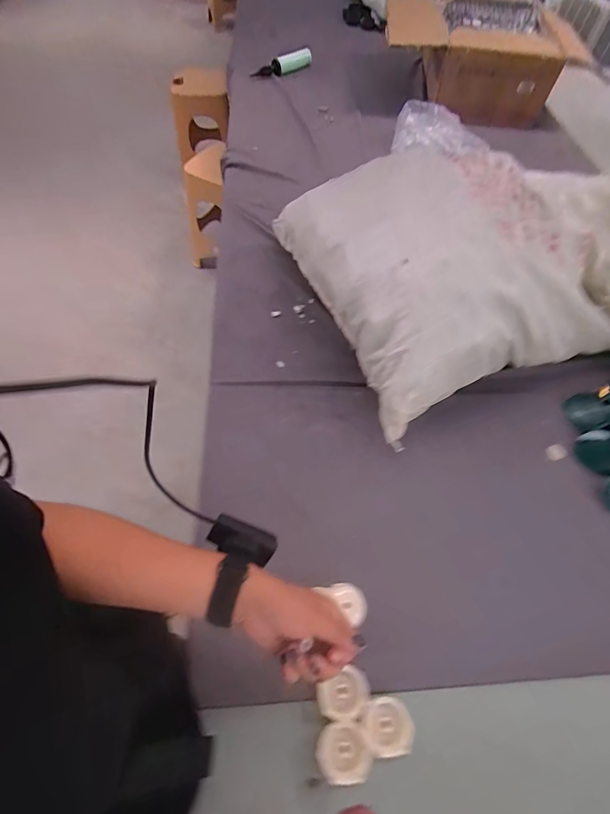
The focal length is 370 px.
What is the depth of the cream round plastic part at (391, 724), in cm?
47.4
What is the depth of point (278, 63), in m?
1.396
